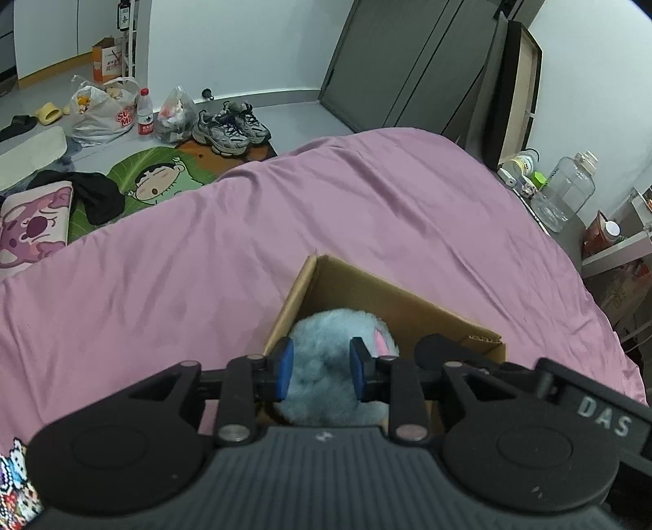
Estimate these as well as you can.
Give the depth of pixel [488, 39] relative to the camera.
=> 69.7 centimeters.
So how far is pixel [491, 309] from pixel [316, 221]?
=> 23.0 centimeters.
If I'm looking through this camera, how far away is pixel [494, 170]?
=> 64.2 centimeters.
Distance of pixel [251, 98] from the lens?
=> 116.8 centimeters.
